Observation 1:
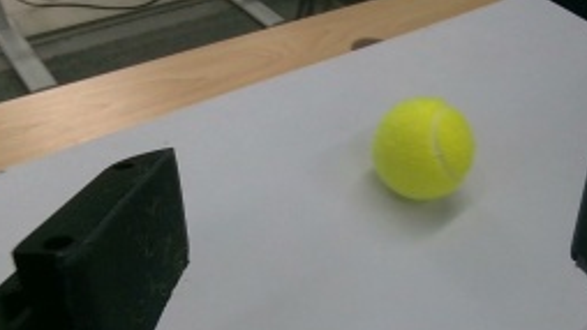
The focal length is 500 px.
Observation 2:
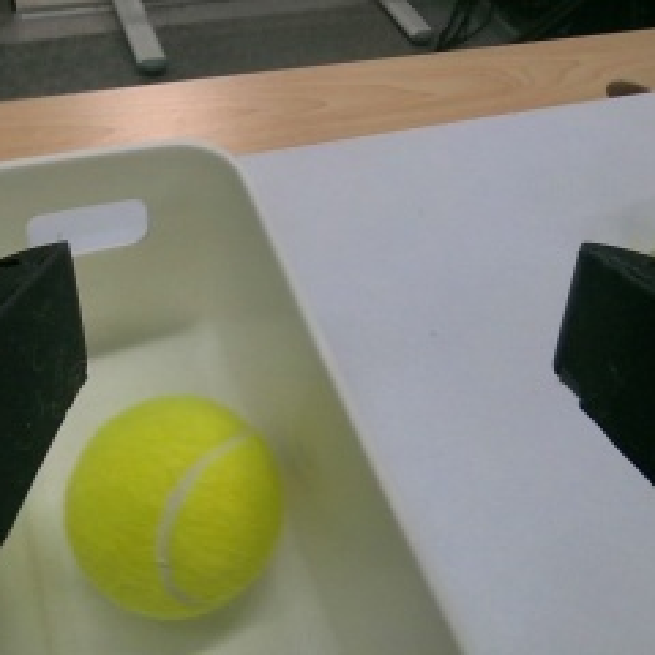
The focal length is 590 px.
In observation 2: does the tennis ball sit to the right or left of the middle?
left

